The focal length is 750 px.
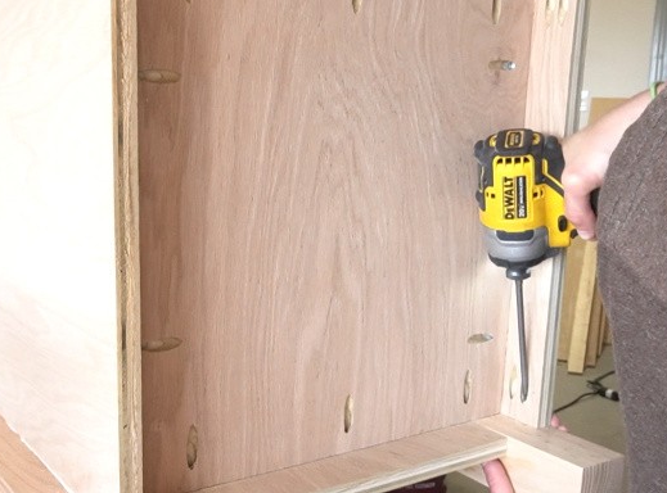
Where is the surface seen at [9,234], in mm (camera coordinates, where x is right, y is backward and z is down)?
(-358, -818, -14)

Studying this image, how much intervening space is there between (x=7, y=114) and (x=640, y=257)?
645 millimetres

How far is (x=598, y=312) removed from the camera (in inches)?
128

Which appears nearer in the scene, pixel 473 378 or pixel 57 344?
pixel 57 344

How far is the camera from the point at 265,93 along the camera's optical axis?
2.34 feet

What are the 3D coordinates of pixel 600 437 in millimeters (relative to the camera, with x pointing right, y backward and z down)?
(903, -2558, 646)

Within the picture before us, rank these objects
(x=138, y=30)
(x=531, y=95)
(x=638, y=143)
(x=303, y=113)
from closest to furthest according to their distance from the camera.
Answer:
(x=638, y=143) < (x=138, y=30) < (x=303, y=113) < (x=531, y=95)

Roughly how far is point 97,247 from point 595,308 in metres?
2.95

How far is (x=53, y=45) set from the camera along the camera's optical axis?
2.21 feet

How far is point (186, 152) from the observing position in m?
0.67

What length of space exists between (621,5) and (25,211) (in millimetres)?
3252

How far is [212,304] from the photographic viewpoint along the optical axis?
0.71m

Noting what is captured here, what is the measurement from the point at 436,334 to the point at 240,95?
15.0 inches

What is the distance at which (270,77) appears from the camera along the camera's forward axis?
715mm

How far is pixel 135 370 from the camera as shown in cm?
62

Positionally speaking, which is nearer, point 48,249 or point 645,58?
point 48,249

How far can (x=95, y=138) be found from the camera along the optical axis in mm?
608

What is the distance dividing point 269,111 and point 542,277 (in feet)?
1.38

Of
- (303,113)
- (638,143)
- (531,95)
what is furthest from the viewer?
(531,95)

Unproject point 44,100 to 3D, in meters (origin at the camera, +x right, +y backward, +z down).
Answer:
(-0.27, -0.70, -0.14)

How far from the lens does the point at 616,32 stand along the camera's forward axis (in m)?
3.44

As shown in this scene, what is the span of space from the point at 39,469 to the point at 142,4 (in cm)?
48

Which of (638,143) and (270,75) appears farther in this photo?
(270,75)
